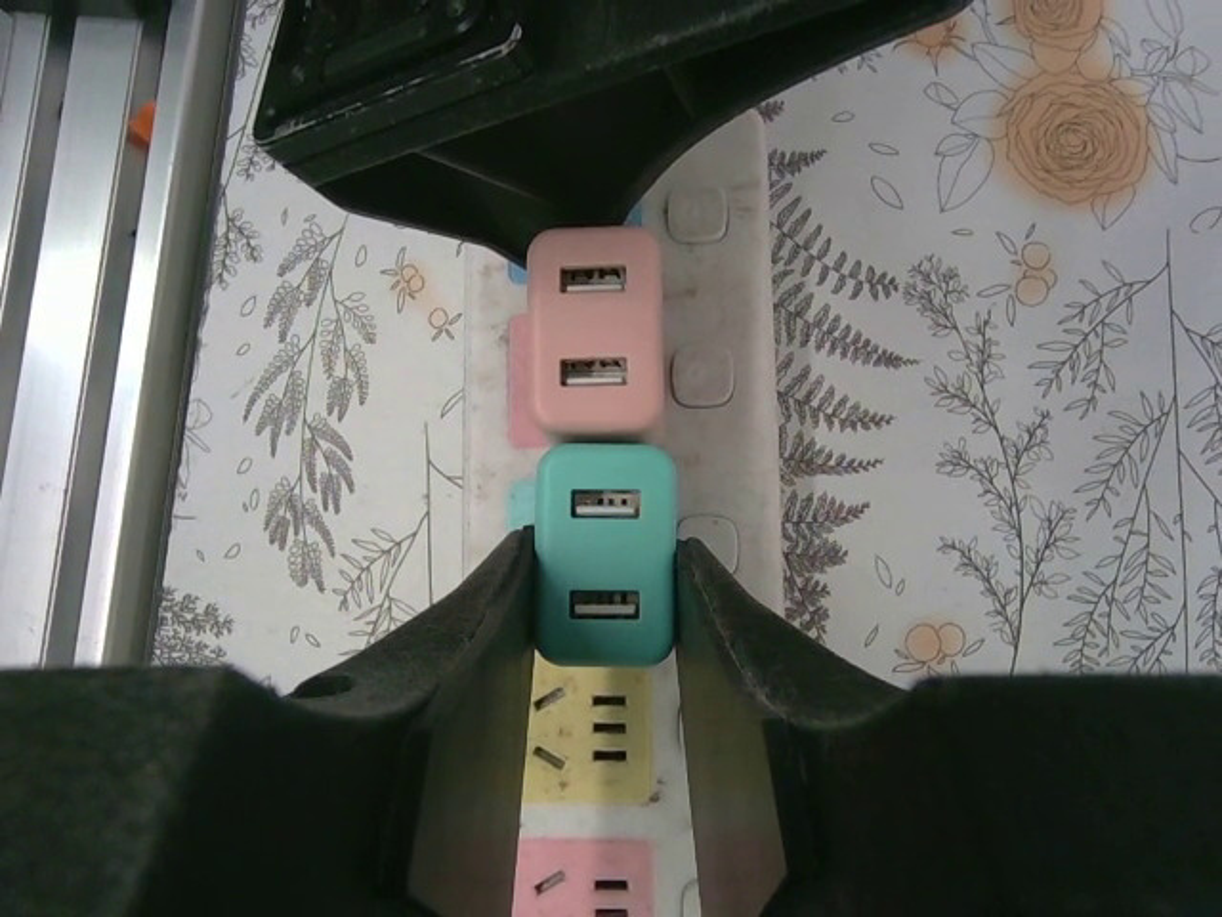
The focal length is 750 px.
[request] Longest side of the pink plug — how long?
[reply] About 40 mm.
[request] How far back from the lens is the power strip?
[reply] I'd estimate 183 mm.
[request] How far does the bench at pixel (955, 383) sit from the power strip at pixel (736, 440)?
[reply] Somewhere around 75 mm.
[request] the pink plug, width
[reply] That'd be about 25 mm.
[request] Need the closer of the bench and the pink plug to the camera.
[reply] the pink plug
